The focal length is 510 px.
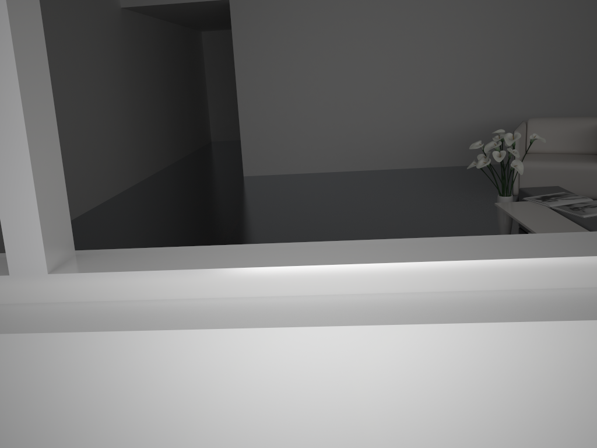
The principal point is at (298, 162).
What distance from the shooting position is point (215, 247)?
1.30 m

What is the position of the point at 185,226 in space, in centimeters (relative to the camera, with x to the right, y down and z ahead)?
(-102, 58, 465)

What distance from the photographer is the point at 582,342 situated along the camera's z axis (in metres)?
1.29

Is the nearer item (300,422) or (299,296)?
(299,296)

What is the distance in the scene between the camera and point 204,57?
10.6 m

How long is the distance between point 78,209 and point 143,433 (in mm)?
4247

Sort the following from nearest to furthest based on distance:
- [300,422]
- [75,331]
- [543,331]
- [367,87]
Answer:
[75,331] < [543,331] < [300,422] < [367,87]

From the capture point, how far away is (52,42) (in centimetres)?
492

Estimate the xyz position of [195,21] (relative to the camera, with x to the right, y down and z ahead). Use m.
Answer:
(-1.72, -2.35, 8.57)

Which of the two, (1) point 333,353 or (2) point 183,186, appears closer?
(1) point 333,353

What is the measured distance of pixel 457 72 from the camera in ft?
21.0

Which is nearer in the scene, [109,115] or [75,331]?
[75,331]

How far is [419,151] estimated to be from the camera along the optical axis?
21.6 feet

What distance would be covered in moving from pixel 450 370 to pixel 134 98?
625cm

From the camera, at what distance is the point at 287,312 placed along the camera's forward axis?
92cm

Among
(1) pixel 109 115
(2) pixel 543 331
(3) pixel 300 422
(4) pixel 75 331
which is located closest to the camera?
(4) pixel 75 331

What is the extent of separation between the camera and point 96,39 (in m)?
5.83

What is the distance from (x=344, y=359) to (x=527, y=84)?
5883 millimetres

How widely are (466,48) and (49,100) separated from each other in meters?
6.01

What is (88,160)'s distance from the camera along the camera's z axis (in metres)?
5.51

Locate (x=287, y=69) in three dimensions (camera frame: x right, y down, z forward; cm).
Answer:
(-14, -118, 653)

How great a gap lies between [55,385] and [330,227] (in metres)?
3.07

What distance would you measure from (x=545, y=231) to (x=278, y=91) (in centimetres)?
421
